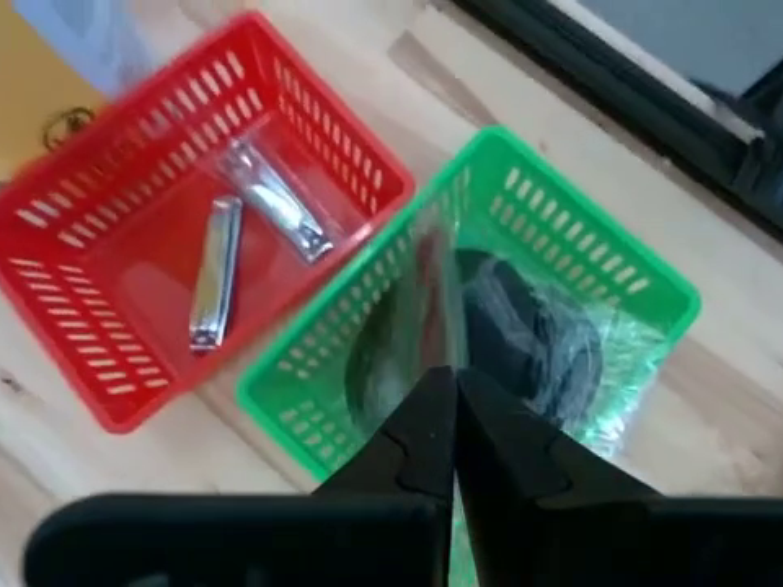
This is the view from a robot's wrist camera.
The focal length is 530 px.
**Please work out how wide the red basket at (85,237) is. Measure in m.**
That'd be about 0.151 m.

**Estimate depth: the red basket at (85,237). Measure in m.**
0.256 m.

